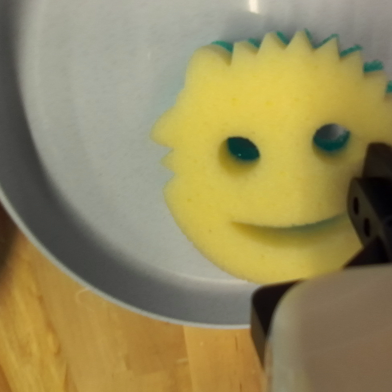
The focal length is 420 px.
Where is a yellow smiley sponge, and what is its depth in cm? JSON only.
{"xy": [282, 185], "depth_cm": 15.8}
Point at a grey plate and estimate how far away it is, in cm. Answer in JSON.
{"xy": [75, 114], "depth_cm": 18.4}
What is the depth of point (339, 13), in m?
0.189
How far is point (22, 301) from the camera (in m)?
0.224
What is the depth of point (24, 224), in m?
0.177
